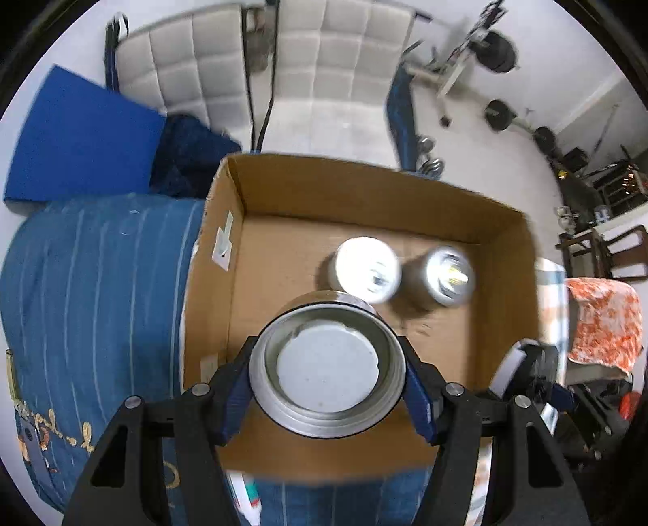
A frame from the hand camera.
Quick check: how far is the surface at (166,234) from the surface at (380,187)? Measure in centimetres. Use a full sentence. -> The Euclidean distance from the surface at (166,234) to the surface at (380,187) measures 24.7 cm.
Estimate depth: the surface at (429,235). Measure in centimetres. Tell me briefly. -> The surface at (429,235) sits 29.5 cm from the camera.
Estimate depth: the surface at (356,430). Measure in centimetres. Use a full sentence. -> The camera is separated from the surface at (356,430) by 8.7 cm.
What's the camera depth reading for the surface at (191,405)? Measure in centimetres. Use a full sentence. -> Seen from the camera, the surface at (191,405) lies at a depth of 6.1 cm.
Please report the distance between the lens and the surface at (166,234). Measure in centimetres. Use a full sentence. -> The surface at (166,234) appears at a camera distance of 25.2 cm.
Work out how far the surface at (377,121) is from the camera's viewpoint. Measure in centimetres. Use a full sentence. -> Along the camera's viewing axis, the surface at (377,121) is 71.7 cm out.
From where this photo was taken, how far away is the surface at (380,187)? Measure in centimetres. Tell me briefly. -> The depth at the surface at (380,187) is 21.2 cm.
